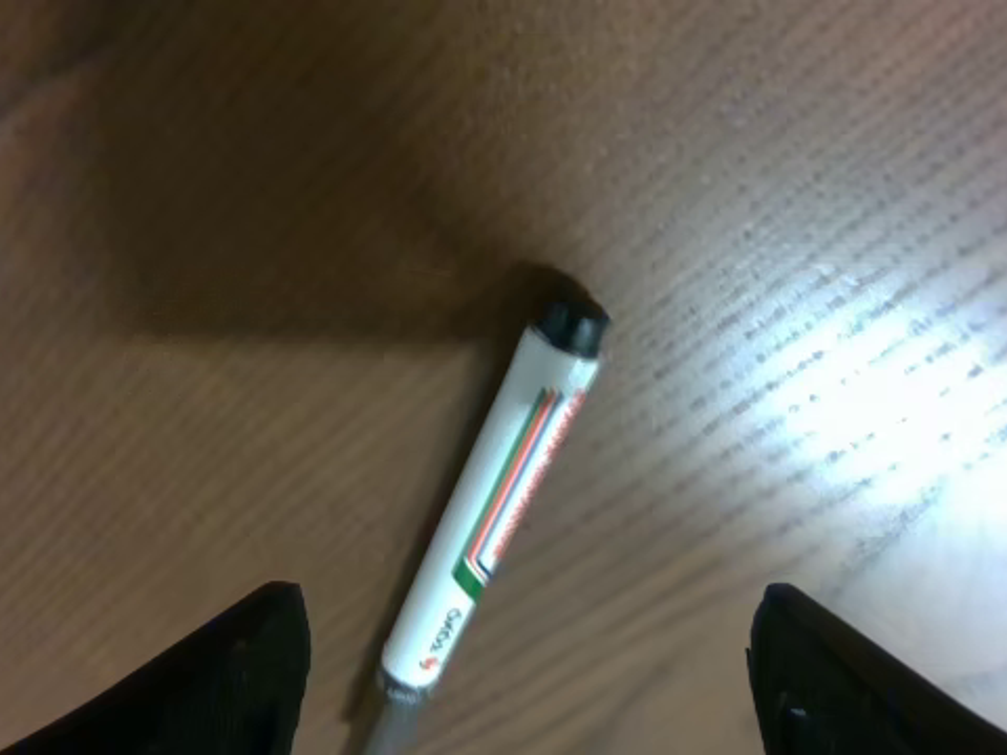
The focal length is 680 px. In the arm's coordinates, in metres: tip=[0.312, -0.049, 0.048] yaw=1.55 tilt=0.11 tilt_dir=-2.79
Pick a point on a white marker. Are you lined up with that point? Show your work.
White marker: at (552, 368)
Spot straight below the gripper: (528, 469)
Gap right in the picture ≈ 0.005 m
Gap up in the picture ≈ 0.022 m
Picture right, in the arm's axes = (cos(yaw), sin(yaw)) = (cos(1.55), sin(1.55)) = (0.021, 1.000)
Picture up, in the arm's axes = (-sin(yaw), cos(yaw)) = (-1.000, 0.021)
Move = gap right × picture right + gap up × picture up = 0.005 × (0.021, 1.000) + 0.022 × (-1.000, 0.021) = (-0.022, 0.005) m
New position = tip + move = (0.312, -0.049) + (-0.022, 0.005) = (0.290, -0.044) m
Length of the move = √((-0.022)² + 0.005²) = 0.023 m
Lined up (within 0.02 m)? 0.023 ≥ 0.02, so no
